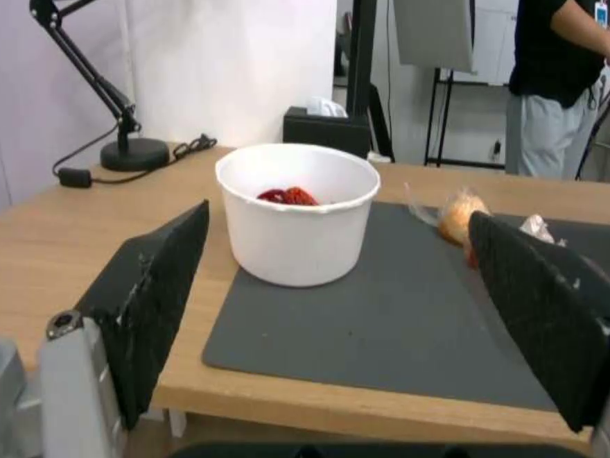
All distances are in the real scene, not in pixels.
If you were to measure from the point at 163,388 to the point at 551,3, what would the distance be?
162.6 cm

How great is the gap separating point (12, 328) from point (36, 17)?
0.585 metres

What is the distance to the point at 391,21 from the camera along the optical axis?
263.8cm

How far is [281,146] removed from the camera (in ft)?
1.877

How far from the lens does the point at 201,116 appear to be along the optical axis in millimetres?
917

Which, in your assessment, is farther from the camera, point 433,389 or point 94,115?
point 94,115

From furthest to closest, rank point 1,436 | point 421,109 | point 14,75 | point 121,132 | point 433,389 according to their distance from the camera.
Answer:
point 421,109 > point 14,75 > point 121,132 > point 433,389 > point 1,436

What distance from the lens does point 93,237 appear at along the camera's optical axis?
51.5cm

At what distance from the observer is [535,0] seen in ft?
4.256

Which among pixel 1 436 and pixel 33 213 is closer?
pixel 1 436

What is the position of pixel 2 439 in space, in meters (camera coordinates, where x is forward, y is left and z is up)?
(0.069, 0.061, -0.032)

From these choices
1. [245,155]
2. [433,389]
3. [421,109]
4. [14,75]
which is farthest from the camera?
[421,109]

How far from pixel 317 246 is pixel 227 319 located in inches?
4.81

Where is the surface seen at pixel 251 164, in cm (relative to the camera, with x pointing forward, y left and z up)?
(54.8, 8.6, 8.0)

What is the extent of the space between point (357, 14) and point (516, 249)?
1048mm

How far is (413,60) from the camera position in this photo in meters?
1.952

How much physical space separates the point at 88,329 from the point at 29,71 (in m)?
1.131

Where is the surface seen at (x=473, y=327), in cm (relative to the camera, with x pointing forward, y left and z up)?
(38.6, -19.6, -8.6)

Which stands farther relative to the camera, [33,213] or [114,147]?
[114,147]

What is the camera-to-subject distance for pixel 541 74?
137.4cm

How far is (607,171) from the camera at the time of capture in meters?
1.818

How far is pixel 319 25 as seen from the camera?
2.687ft

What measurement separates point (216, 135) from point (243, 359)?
2.224ft
